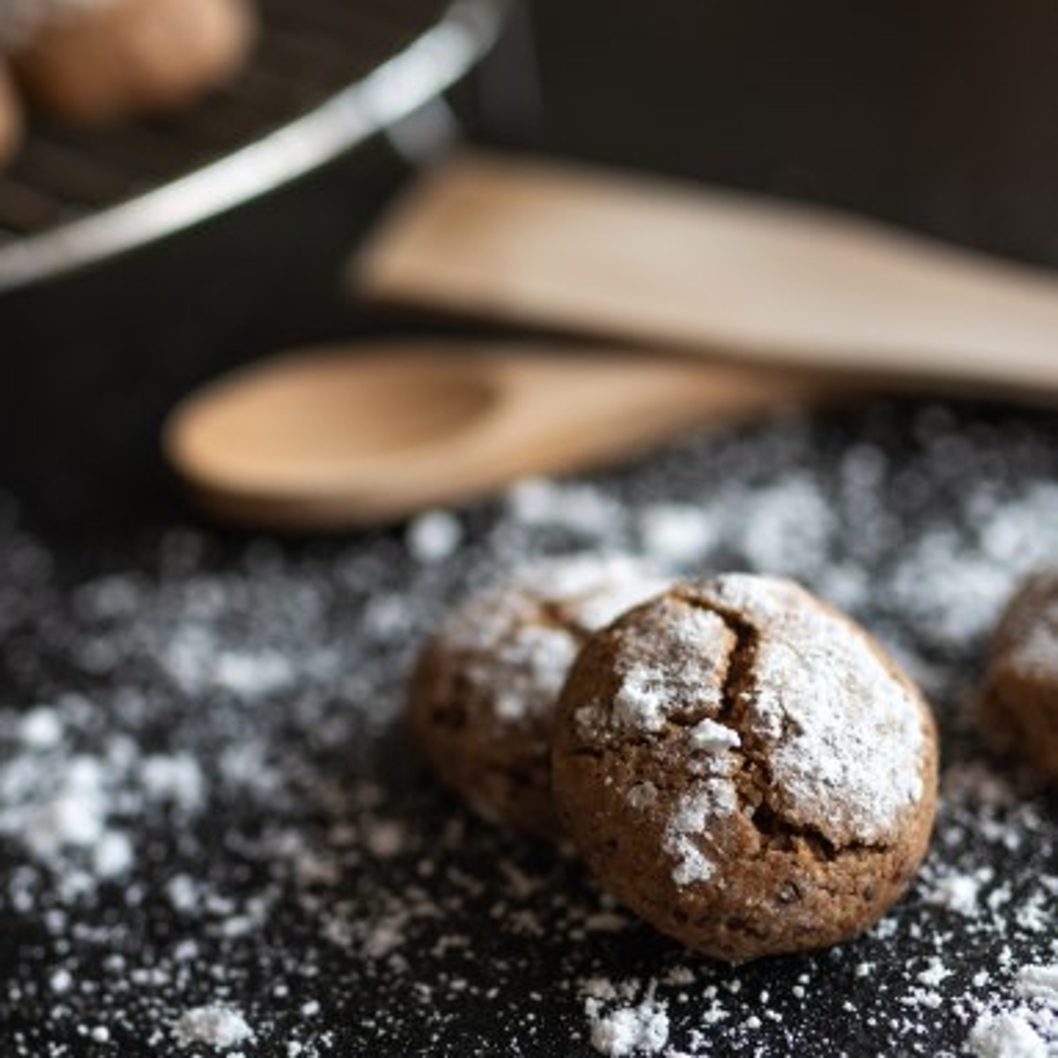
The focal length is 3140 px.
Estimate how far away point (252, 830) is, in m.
0.439
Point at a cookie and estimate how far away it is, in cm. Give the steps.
Pixel: (744, 766)
Edges: (587, 645), (901, 890)
Size in pixels = sqrt((901 - 587)^2 + (890 - 645)^2) = 398 px
Physical size: about 5.0 cm
Distance from the camera = focal length * physical size / size in pixels = 3140 * 5.0 / 398 = 39.4 cm
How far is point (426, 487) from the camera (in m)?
0.495
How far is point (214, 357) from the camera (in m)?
0.558
